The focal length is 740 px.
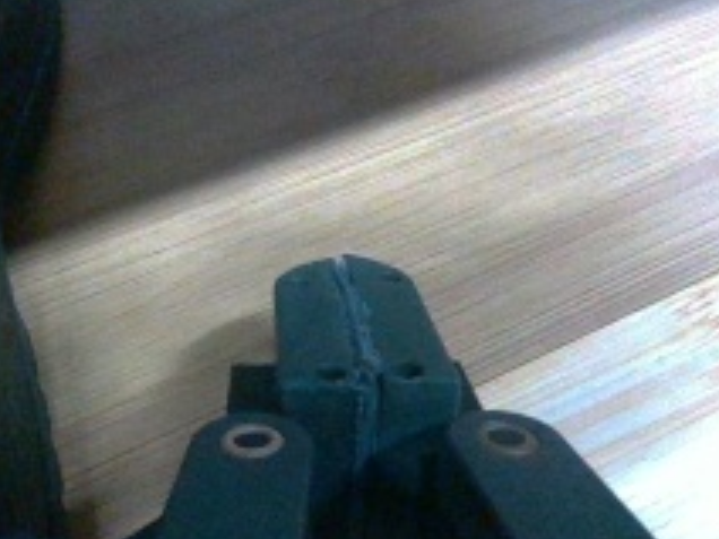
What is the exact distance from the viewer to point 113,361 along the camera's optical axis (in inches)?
4.49

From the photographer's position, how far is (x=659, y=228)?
135mm

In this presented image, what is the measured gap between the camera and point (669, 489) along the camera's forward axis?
0.109m

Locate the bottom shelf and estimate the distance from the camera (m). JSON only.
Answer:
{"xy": [432, 171], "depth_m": 0.140}

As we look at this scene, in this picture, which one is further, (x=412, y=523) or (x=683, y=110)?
(x=683, y=110)

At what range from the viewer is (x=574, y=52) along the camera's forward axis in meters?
0.161

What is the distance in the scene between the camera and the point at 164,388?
0.112 meters

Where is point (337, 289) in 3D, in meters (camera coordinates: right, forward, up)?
(-0.003, 0.091, -0.003)

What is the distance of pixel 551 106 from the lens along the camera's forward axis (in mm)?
152

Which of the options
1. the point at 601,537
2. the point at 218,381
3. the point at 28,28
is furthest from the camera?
the point at 28,28

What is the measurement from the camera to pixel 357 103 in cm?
15.0

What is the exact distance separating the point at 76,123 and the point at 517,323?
0.093 meters

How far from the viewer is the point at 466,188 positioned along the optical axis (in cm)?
13.9

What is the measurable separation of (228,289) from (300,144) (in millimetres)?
36

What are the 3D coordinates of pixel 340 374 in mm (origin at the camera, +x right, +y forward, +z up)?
(-2, 77, -11)

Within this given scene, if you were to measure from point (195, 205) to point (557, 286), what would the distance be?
6.5cm

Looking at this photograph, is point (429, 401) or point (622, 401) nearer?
point (429, 401)

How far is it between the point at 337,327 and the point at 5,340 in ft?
0.140
